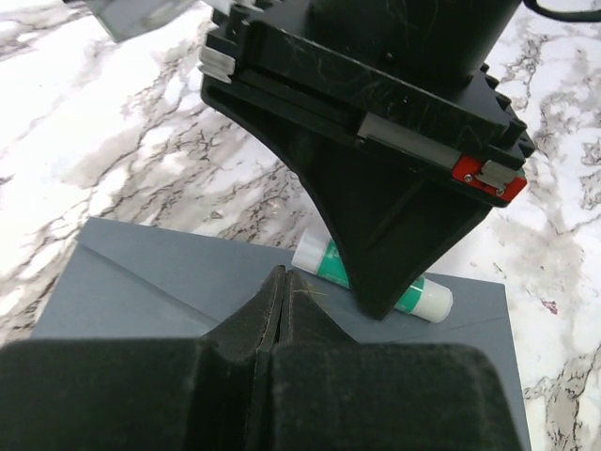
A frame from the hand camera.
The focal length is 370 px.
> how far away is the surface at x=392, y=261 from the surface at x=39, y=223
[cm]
17.9
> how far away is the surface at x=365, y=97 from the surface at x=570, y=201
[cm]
20.5
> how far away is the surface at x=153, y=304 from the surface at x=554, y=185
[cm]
24.9
